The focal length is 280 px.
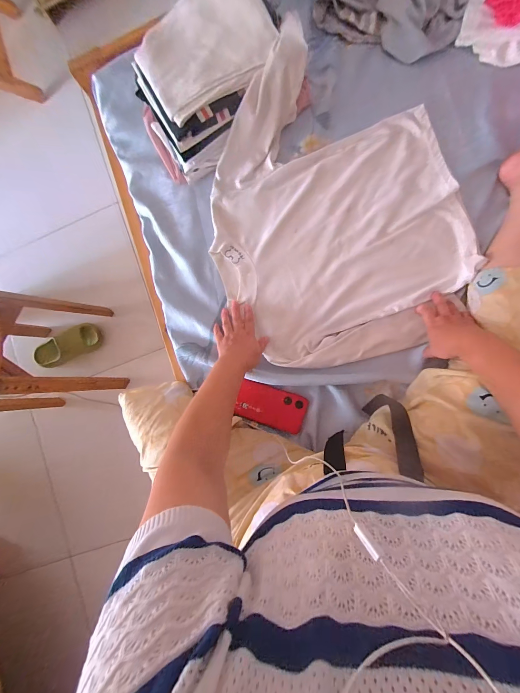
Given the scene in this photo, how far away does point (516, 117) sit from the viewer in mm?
542

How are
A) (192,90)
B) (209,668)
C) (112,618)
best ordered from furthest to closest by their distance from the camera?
1. (192,90)
2. (112,618)
3. (209,668)

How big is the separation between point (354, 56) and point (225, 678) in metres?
0.941

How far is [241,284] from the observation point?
614 mm

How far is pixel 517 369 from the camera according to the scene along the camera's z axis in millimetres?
353

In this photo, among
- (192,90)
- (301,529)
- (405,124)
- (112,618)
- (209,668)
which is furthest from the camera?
(405,124)

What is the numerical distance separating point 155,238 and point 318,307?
40.9 cm

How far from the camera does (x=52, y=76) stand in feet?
4.202

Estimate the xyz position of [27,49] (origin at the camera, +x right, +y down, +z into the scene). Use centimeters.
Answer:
(-100.0, -128.1, 121.4)

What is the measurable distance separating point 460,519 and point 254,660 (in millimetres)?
194

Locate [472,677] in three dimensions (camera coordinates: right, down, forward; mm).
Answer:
(119, 186, 159)

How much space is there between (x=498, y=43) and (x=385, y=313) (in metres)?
0.558

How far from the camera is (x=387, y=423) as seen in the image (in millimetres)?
473

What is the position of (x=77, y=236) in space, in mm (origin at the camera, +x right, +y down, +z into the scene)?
(-955, -574, 1475)

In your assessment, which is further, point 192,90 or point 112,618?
point 192,90

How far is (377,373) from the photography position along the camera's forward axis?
0.563m

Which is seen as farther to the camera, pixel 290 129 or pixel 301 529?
pixel 290 129

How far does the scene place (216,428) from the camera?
382 millimetres

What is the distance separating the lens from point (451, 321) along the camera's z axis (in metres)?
0.475

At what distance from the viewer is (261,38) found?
1.574ft

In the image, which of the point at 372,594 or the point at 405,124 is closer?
the point at 372,594

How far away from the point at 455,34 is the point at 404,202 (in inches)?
13.51

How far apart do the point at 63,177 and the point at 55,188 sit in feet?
0.225
